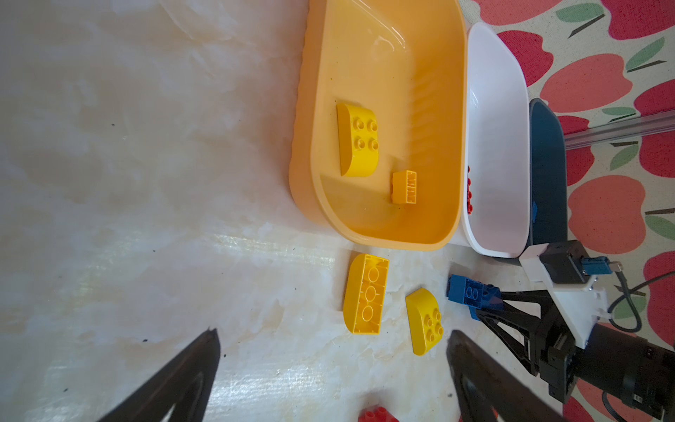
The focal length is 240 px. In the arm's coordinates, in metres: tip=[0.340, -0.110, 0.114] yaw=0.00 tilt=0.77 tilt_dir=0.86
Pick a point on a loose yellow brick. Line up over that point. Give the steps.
Loose yellow brick: at (364, 296)
Going straight down, the gripper lands at: (257, 289)
Error right in the image ≈ 0.090 m
Error up in the image ≈ -0.014 m
Image right, in the arm's axes = (cos(yaw), sin(yaw)) = (cos(0.00), sin(0.00)) = (1.000, 0.000)
Image up, in the arm's axes = (-sin(yaw), cos(yaw)) = (0.000, 1.000)
Move = error right * image right + error up * image up = 0.090 * (1.000, 0.000) + (-0.014) * (0.000, 1.000) = (0.090, -0.014) m
New position = tip + move = (0.340, -0.110) + (0.090, -0.014) = (0.430, -0.124) m
Distance to move = sqrt(0.090^2 + (-0.014)^2) = 0.091 m
Lined up before the move (within 0.02 m)? 0.091 >= 0.02, so no
